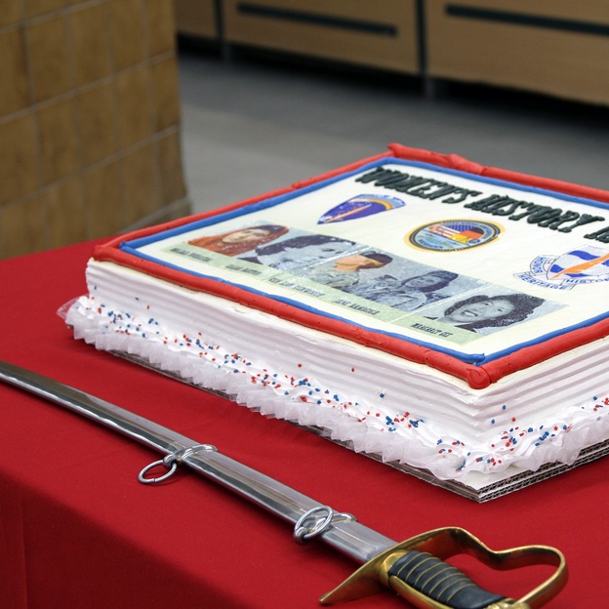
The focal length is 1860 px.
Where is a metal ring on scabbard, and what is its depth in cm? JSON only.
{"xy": [172, 463], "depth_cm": 130.0}
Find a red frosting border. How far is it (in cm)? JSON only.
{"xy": [439, 358], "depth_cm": 125.3}
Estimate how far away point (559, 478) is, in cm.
127.8
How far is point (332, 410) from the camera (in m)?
1.32
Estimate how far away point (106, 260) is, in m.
1.52
